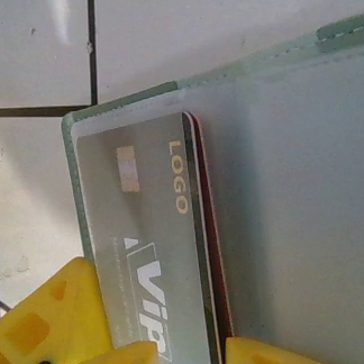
Figure out the three-component gripper-frame offset to the grey VIP card at column 142, row 241. I need it in mm. Answer in JSON. Count left and down and forward as positive. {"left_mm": 12, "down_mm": -12, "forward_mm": 28}
